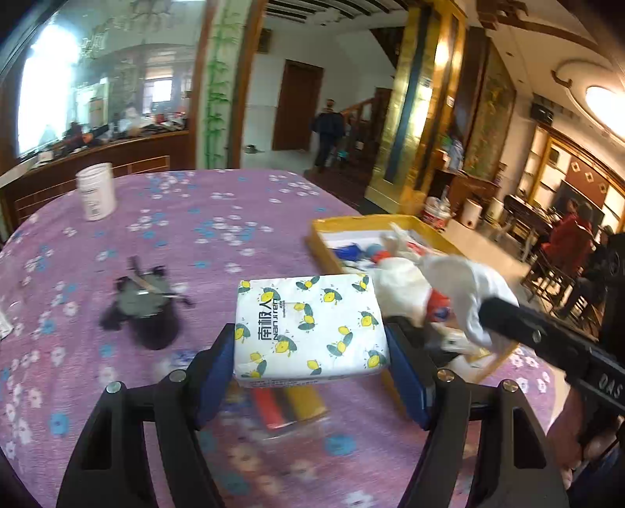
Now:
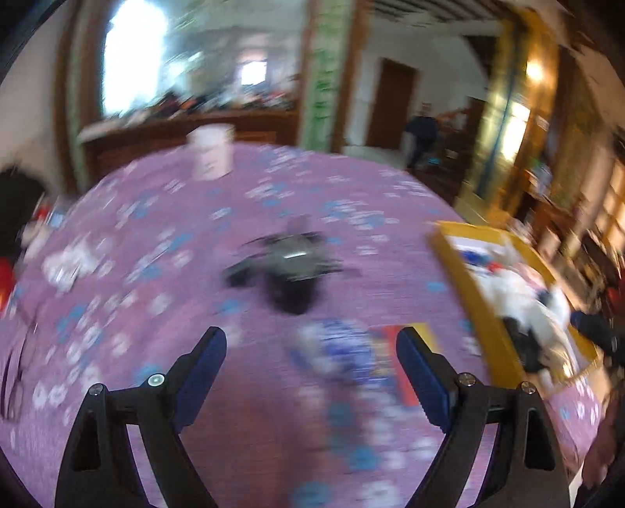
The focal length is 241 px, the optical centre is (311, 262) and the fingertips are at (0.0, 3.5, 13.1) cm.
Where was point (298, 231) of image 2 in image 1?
[169, 260]
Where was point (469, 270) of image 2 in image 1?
[347, 267]
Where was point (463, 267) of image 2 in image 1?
[339, 266]
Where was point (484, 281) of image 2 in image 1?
[364, 277]
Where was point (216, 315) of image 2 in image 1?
[97, 361]
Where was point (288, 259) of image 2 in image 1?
[138, 297]
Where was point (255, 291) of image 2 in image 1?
[126, 330]
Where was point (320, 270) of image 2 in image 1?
[162, 304]
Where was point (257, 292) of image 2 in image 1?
[127, 331]
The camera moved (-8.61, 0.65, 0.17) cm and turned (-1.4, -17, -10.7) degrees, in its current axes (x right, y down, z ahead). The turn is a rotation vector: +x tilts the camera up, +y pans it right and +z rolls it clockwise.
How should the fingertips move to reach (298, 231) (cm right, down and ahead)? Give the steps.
Same point in image 1: (169, 260)
Lens distortion: too large to triangulate
Depth by eye: about 35.0 cm
Right of the camera: about -2.0 cm
Down from the camera: about -4.7 cm
From the fingertips = (right, down, depth) - fingertips = (-2.0, -4.7, 35.0) - (0.0, 3.5, 13.1) = (-2.0, -8.2, 21.9) cm
Would closing now pinch that exact spot? no
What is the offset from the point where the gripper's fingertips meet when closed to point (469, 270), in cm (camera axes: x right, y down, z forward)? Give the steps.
Same point in image 1: (347, 267)
Lens distortion: too large to triangulate
Depth by eye: about 26.3 cm
Right of the camera: about 20.5 cm
Down from the camera: about 0.9 cm
From the fingertips = (right, down, depth) - fingertips = (20.5, 0.9, 26.3) - (0.0, 3.5, 13.1) = (20.5, -2.6, 13.2) cm
Would closing now pinch that exact spot? no
